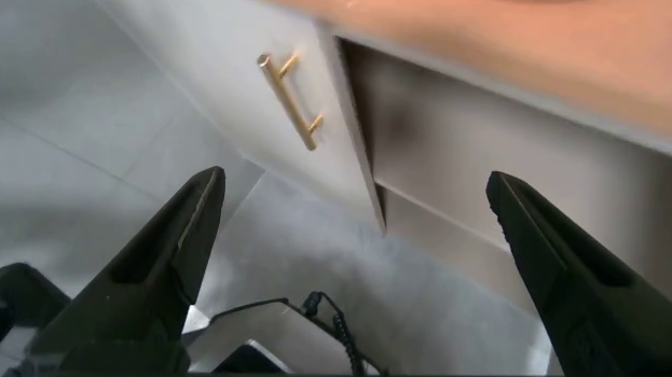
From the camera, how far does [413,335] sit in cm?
82.1

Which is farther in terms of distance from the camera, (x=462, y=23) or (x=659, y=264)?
(x=659, y=264)

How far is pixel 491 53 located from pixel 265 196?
89.9cm

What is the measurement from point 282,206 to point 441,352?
1.814 ft

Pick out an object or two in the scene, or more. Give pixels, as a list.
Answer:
- gold bar handle [291,100]

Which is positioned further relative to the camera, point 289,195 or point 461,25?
point 289,195

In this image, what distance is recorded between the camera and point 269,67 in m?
0.317

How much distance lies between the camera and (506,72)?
182 millimetres

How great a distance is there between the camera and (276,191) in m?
1.029

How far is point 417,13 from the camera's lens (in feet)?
0.671

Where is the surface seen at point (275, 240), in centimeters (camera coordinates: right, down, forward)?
(-16.9, 14.7, 98.5)

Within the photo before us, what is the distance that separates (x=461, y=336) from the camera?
0.795 meters

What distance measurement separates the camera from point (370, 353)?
33.02 inches

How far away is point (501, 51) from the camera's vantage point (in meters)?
0.184

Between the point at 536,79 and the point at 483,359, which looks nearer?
the point at 536,79

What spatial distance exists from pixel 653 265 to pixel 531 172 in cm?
17.7

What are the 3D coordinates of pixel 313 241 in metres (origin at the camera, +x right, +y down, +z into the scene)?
(-0.062, 0.145, 0.955)

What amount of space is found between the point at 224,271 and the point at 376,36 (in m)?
0.925
